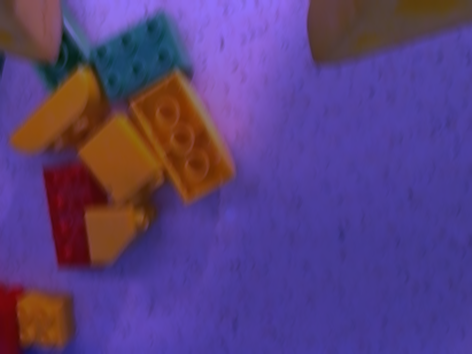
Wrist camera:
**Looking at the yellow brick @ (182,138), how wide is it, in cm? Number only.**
3.5

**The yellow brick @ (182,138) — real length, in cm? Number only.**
6.4

